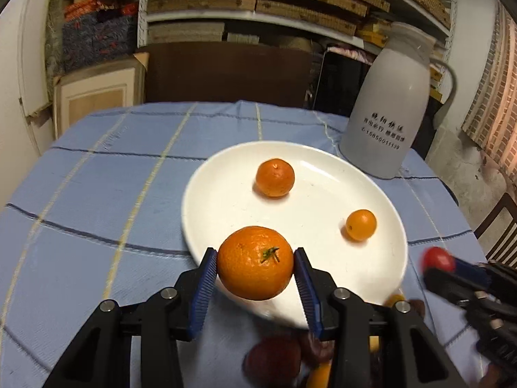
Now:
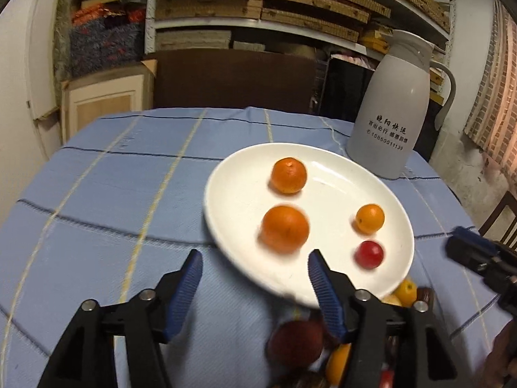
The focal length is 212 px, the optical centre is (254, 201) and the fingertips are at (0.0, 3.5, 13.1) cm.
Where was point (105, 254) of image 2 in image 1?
[87, 261]
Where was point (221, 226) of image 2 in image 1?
[202, 232]
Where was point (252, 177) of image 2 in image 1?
[237, 179]
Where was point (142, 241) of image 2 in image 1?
[122, 248]
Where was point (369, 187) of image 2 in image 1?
[362, 190]
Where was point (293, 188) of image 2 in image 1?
[279, 191]
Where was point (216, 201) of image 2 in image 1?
[197, 205]
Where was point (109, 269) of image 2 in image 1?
[91, 277]
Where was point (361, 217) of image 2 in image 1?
[352, 224]
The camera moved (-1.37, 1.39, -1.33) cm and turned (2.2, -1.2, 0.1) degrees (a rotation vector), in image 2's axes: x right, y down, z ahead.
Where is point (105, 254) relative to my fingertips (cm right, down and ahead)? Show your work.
In image 1: (87, 261)
Lens distortion: too large to triangulate
Estimated depth ≈ 17.9 cm
Right of the camera ≈ -15.8 cm
Down from the camera ≈ 5.6 cm
From the fingertips = (right, down, depth) - fingertips = (-15.8, 5.6, 17.9) - (0.0, 3.5, 13.1) = (-15.8, 2.1, 4.8) cm
Between the fingers? no
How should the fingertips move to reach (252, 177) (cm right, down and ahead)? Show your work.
In image 1: (237, 179)
Lens distortion: small
Without the rotation = (237, 179) rotated by (-2.2, 1.2, -0.1) degrees = (241, 187)
Disparity in x = 241 - 252 = -11 px
Pixels from centre = 241 - 254 = -13 px
Depth = (focal length * move right - pixels from centre * move ahead) / disparity = (212 * (-1.37) - (-13) * (-1.33)) / (-11) = (-290.44 - 17.29) / (-11) = -307.73 / (-11) = 28.0 cm
Right of the camera = (x - centre x) * depth / focal length = (252 - 254) * 28.0 / 212 = -0.3 cm
Down from the camera = (y - centre y) * depth / focal length = (177 - 201) * 28.0 / 212 = -3.2 cm
From the fingertips = (right, down, depth) - fingertips = (-0.3, -3.2, 28.0) - (0.0, 3.5, 13.1) = (-0.3, -6.7, 14.9) cm
Between the fingers? no
